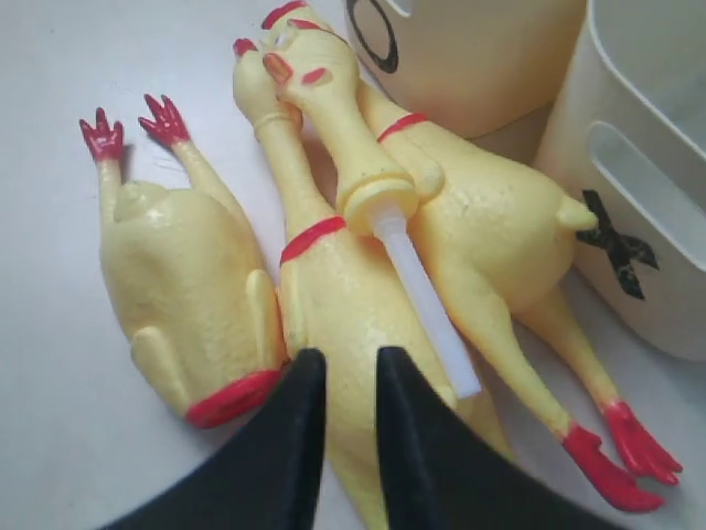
Carrying the chicken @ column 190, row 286 to the red feet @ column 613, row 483 means a horizontal move to the right in the frame.
Gripper direction (vertical, image) to get away from the red feet: up.
Sliding the chicken over to the red feet would move it in the image in this vertical direction: down.
